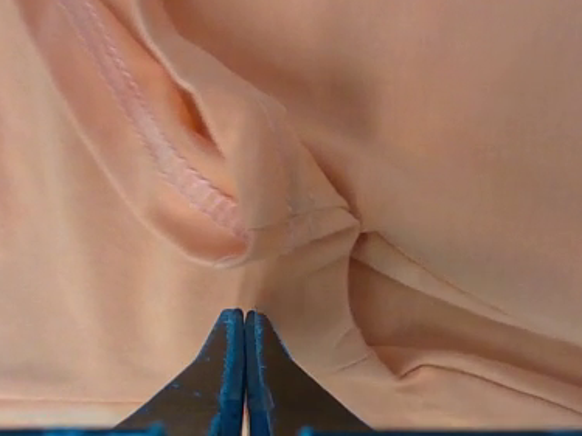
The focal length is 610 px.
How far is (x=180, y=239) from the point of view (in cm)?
14.6

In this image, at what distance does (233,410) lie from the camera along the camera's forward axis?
8.7 cm

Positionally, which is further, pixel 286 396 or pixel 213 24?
pixel 213 24

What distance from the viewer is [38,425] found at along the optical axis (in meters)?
0.183

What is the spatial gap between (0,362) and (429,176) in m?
0.145

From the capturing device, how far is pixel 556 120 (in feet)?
0.457

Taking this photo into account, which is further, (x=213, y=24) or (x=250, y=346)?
(x=213, y=24)

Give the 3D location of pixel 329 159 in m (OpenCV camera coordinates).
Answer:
(0.009, -0.015, 0.153)

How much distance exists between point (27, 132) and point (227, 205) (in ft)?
0.256

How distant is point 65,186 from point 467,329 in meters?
0.116

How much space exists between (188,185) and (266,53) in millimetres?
41

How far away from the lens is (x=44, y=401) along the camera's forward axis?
0.599 ft

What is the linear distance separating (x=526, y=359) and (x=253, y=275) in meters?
0.069

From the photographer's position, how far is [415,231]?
149mm

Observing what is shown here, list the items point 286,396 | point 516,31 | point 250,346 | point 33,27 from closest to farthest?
point 286,396, point 250,346, point 516,31, point 33,27

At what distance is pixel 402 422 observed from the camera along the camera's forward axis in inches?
6.09

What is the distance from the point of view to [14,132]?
181mm

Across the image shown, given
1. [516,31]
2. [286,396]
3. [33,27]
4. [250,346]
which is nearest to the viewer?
[286,396]

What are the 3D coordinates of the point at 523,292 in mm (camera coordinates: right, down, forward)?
(54, 18, 145)

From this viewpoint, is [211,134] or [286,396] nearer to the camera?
[286,396]

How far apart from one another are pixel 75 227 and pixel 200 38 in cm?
6.4

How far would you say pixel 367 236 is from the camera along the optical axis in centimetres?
15.5

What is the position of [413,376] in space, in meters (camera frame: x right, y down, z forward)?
(0.031, 0.040, 0.152)
